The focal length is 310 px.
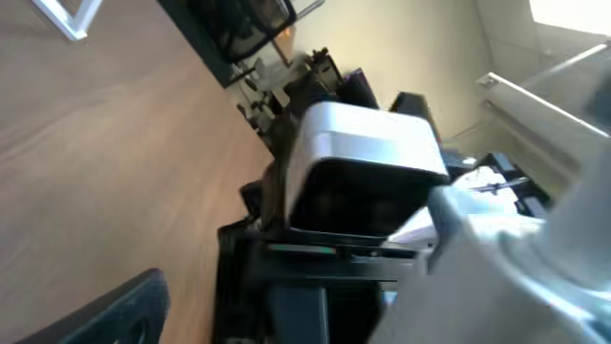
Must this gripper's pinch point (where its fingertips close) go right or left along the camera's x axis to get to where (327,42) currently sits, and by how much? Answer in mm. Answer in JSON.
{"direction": "right", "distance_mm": 312}

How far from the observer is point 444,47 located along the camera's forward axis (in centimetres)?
332.7

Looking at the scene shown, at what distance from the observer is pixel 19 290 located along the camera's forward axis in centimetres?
27.5

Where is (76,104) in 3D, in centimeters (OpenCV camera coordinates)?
(-30.8, -9.5, 42.6)

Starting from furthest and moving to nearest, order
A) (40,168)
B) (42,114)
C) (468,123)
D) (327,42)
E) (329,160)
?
(468,123) > (327,42) > (42,114) > (40,168) > (329,160)

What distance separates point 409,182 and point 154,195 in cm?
45.2

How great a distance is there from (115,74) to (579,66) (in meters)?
3.320

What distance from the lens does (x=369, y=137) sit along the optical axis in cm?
9.8

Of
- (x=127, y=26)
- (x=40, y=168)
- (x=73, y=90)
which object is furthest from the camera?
(x=127, y=26)

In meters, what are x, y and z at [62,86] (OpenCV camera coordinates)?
(-0.322, -0.118, 0.419)

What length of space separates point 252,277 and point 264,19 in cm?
210.8

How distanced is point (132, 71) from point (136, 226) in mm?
318

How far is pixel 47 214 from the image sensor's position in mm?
324

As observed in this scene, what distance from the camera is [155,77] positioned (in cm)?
63.0

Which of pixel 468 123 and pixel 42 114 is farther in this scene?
pixel 468 123

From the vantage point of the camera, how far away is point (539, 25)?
2.650m

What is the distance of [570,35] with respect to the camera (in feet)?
8.038

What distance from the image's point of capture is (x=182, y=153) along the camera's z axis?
1.932ft

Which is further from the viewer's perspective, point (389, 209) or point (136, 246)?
point (136, 246)

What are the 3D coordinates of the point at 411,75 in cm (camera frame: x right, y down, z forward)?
(126.4, -108.3, 344.1)

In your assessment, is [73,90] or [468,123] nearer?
[73,90]

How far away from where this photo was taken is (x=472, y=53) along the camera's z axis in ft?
11.021

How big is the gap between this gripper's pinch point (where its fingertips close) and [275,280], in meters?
0.032

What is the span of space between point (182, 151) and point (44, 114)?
0.773ft

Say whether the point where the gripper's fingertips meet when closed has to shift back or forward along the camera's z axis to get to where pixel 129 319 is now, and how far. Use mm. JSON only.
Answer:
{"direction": "back", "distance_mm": 17}

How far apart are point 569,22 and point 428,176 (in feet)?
10.321

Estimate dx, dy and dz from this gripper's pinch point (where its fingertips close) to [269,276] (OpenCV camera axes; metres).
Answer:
(-0.012, 0.006, 0.030)
